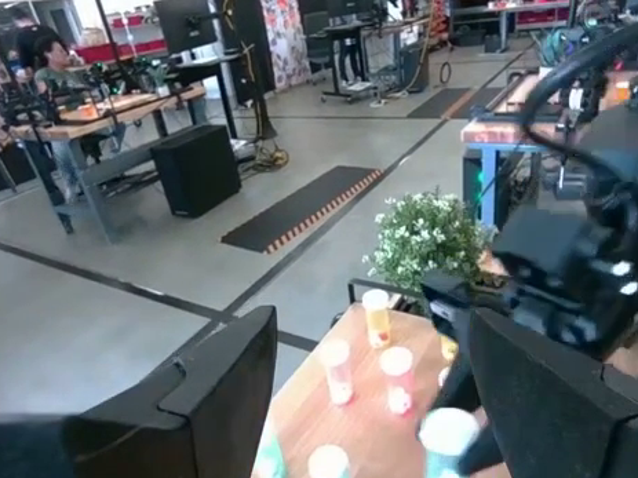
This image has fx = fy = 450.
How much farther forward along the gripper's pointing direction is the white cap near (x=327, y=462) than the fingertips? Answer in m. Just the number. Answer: 0.147
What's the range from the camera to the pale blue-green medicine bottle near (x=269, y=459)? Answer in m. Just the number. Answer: 0.356
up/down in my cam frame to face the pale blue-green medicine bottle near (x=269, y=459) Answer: down
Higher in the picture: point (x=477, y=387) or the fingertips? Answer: the fingertips
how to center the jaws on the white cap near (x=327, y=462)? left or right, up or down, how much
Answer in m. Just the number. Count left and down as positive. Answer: (0.020, 0.190)
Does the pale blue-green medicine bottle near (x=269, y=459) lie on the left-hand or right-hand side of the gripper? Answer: left
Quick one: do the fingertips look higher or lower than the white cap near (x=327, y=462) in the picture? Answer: higher
